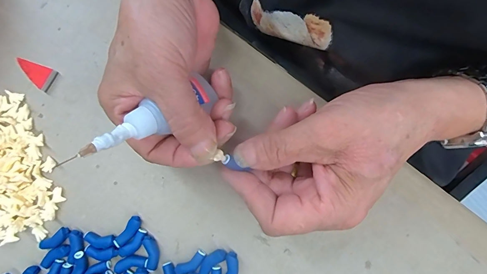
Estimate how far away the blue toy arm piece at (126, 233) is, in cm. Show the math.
Edges: (139, 217), (118, 245)
Actual size ≈ 2.6 cm
Size in pixels = √((139 - 118)² + (245 - 217)²) = 35 px
Focal length ≈ 310 px
Depth = focal length × actual size / size in pixels = 310 × 2.6 / 35 = 23.0 cm
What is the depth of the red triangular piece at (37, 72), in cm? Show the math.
Edges: (16, 58), (54, 80)
Actual size ≈ 3.6 cm
Size in pixels = √((54 - 16)² + (80 - 58)²) = 44 px
Depth = focal length × actual size / size in pixels = 310 × 3.6 / 44 = 25.4 cm
